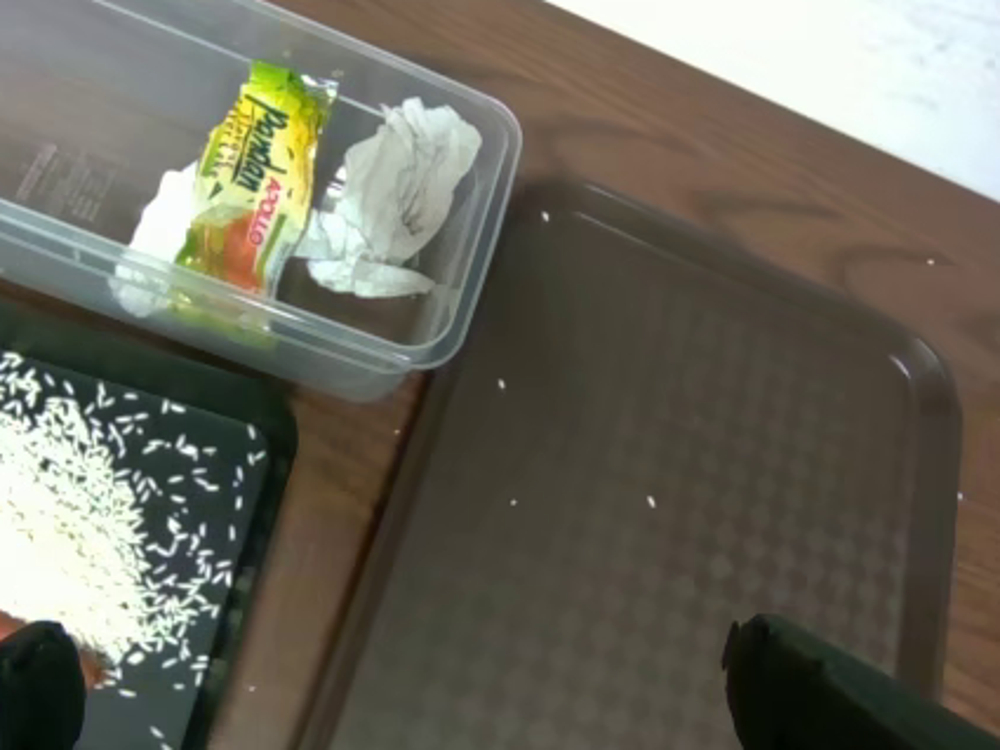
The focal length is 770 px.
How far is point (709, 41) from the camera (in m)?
0.48
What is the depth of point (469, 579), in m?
0.37
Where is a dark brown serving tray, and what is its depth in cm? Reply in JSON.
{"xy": [683, 461], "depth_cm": 40.9}
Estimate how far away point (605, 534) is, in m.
0.39
